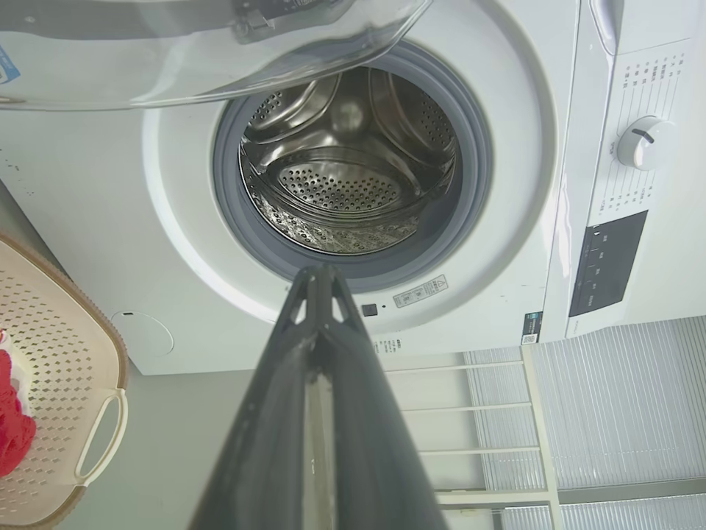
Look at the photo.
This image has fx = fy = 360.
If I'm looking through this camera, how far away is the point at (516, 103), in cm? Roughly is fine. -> ~40 cm
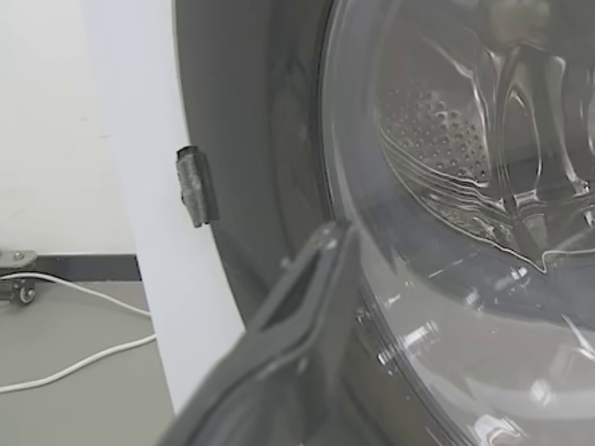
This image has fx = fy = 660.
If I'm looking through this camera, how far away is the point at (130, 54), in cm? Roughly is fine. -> ~43 cm
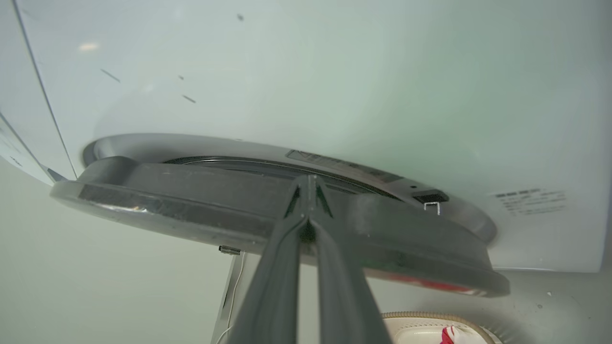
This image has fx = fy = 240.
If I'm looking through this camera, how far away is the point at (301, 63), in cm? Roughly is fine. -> ~9 cm
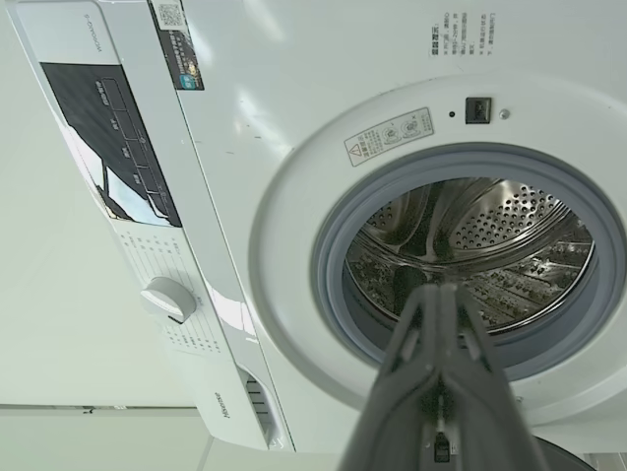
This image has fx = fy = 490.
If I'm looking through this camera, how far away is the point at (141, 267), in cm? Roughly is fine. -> ~58 cm
